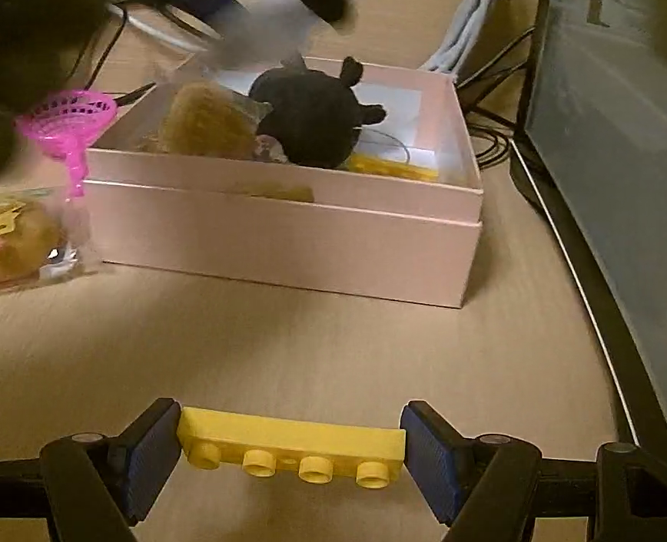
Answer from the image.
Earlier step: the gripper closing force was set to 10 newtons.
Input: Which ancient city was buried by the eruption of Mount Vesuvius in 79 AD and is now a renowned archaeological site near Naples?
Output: The city is Pompeii.
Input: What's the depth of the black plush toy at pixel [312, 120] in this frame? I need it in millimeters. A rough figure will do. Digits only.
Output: 372
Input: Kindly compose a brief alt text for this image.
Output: A gripper grasps a small toy piece in front of an open box of assorted items on a desk.
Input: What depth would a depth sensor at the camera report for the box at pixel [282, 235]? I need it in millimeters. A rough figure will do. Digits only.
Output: 279
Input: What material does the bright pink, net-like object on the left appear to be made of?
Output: Plastic
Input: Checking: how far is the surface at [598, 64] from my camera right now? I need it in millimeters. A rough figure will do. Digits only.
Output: 291
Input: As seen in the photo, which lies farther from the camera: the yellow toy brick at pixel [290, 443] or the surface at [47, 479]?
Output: yellow toy brick at pixel [290, 443]
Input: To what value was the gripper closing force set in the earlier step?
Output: The gripper closing force was set to 10 newtons.
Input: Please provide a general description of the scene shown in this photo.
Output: A gripper holds a yellow toy brick above a light wooden surface. Behind it stands an open pale pink box containing a black plush toy and other items, with a bright pink basket-like object to the left. A dark screen and several cables are visible on the right.
